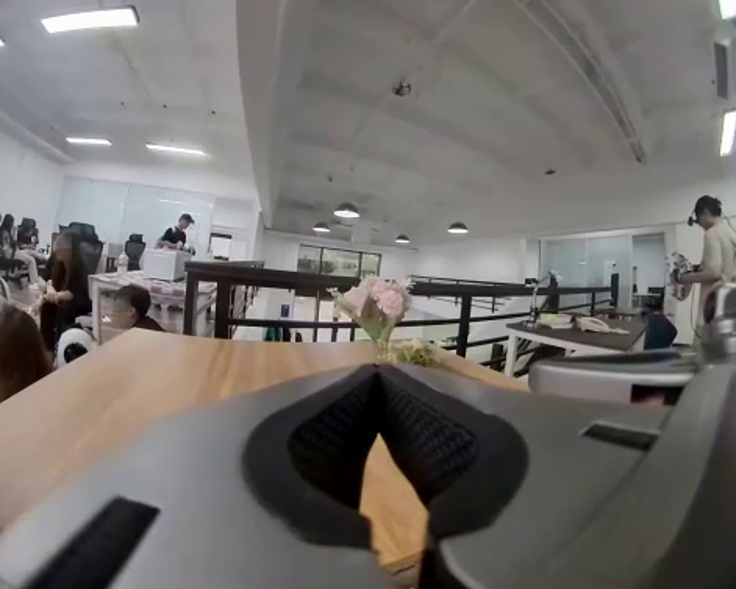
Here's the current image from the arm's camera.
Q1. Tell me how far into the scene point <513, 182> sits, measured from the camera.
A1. Its depth is about 485.6 cm.

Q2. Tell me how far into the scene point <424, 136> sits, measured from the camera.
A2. Its depth is about 353.3 cm.

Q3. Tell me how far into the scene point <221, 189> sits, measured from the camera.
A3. Its depth is about 423.9 cm.

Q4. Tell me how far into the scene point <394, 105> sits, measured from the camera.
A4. Its depth is about 278.2 cm.

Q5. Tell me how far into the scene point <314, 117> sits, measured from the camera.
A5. Its depth is about 315.4 cm.

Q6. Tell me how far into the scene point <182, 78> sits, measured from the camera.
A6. Its depth is about 203.0 cm.

